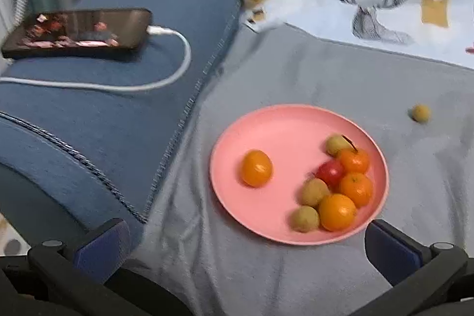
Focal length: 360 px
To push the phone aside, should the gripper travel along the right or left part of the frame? left
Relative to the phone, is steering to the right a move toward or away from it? away from
